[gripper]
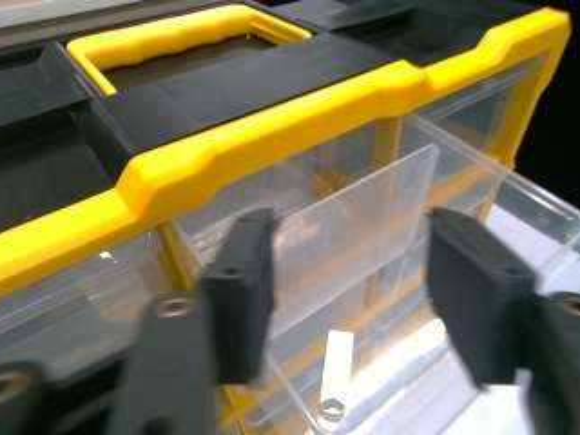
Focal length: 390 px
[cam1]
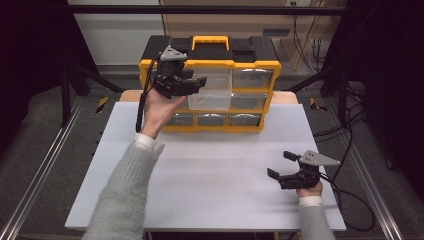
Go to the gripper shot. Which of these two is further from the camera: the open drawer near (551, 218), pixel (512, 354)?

the open drawer near (551, 218)

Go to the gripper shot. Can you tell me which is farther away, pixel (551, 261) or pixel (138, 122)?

pixel (138, 122)

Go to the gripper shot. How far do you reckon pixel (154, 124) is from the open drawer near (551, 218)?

15.1cm

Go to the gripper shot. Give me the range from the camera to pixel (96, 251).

12.3cm

